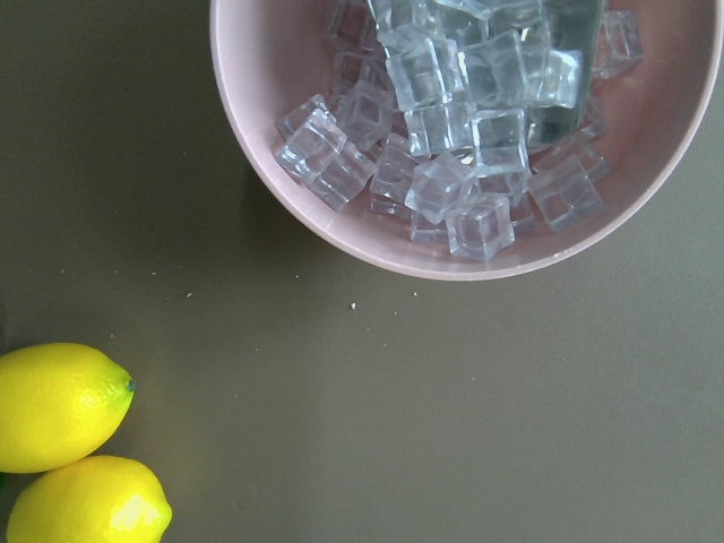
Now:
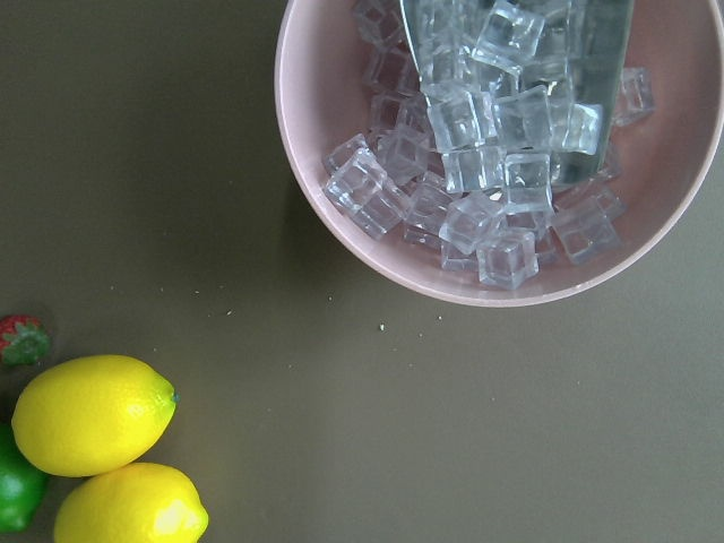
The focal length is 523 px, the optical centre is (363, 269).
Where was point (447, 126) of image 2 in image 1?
[409, 80]
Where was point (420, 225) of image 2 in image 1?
[387, 194]
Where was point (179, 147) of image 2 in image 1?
[127, 116]
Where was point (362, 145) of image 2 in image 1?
[320, 106]
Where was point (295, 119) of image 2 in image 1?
[239, 76]
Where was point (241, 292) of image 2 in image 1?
[201, 272]
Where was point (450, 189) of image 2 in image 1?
[415, 151]
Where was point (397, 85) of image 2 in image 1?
[359, 39]
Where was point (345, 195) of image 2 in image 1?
[302, 161]
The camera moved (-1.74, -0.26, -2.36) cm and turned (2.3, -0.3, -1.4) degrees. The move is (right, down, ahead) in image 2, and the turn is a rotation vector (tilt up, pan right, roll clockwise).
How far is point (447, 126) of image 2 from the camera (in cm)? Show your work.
Match in image 1: (409, 80)
Lens distortion: small
With the camera's turn undone = (409, 80) rotated by (-2.3, 0.3, 1.4) degrees = (415, 105)
Parallax in x = 415 - 447 = -32 px
Pixels from centre = 415 - 363 = 52 px
Depth = (focal length * move right - pixels from centre * move ahead) / parallax = (523 * (-1.74) - 52 * (-2.36)) / (-32) = (-910.02 - (-122.72)) / (-32) = -787.3 / (-32) = 24.6 cm
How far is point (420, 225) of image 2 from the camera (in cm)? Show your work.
Match in image 1: (387, 194)
Lens distortion: small
With the camera's turn undone = (387, 194) rotated by (-2.3, 0.3, 1.4) degrees = (391, 216)
Parallax in x = 391 - 420 = -29 px
Pixels from centre = 391 - 363 = 28 px
Depth = (focal length * move right - pixels from centre * move ahead) / parallax = (523 * (-1.74) - 28 * (-2.36)) / (-29) = (-910.02 - (-66.08)) / (-29) = -843.94 / (-29) = 29.1 cm
